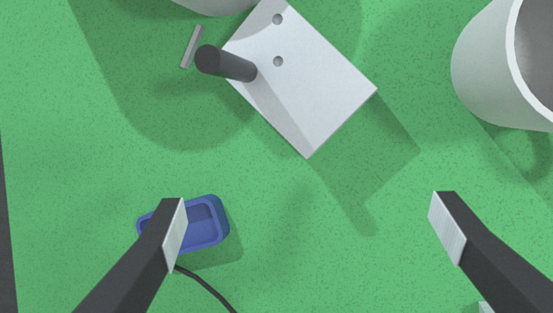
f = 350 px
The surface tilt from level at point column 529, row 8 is 0°.
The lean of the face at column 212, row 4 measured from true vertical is 1°.
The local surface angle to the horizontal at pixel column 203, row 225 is 0°.
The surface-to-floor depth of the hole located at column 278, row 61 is 0.6cm.
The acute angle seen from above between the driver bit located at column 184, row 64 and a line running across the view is 63°.
